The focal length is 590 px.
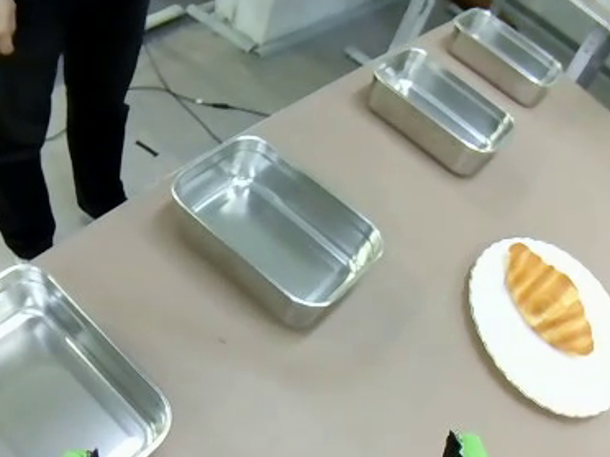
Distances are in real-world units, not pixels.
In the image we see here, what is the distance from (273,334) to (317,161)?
238 mm

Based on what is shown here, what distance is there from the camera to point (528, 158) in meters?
0.82

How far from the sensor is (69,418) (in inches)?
16.53

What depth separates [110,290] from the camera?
504mm

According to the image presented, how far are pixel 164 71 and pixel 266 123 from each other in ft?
5.14

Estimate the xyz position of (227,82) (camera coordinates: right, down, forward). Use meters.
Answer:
(-0.279, -0.547, 2.164)

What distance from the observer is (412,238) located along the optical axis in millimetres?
650

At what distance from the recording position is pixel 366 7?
2723mm

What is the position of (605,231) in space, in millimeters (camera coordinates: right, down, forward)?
(428, -6, 775)

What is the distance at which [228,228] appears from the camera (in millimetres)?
580

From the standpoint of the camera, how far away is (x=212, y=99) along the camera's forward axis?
2086mm

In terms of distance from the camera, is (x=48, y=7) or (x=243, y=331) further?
(x=48, y=7)

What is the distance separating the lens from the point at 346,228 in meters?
0.58

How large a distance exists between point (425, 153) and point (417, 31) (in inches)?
38.09

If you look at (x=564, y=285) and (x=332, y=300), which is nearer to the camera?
(x=332, y=300)

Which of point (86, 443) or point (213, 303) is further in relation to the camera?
point (213, 303)

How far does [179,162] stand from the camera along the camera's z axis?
1.86 m

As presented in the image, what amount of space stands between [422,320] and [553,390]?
159 mm

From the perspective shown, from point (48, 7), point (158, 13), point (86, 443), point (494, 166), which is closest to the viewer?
point (86, 443)

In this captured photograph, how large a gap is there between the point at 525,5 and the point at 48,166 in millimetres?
2574

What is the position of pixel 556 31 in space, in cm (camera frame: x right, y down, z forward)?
(135.8, -106.9, 289.4)

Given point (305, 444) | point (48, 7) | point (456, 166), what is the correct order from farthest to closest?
point (48, 7), point (456, 166), point (305, 444)

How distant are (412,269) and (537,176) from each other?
302 mm
